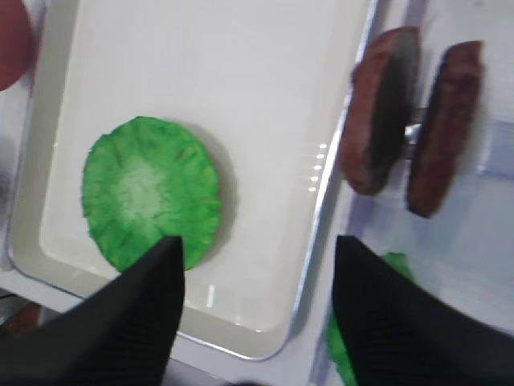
Q: Distance, please: fingertips to the meat patty at pixel column 455, row 90.
1. 110 mm
2. 76 mm
A: 1
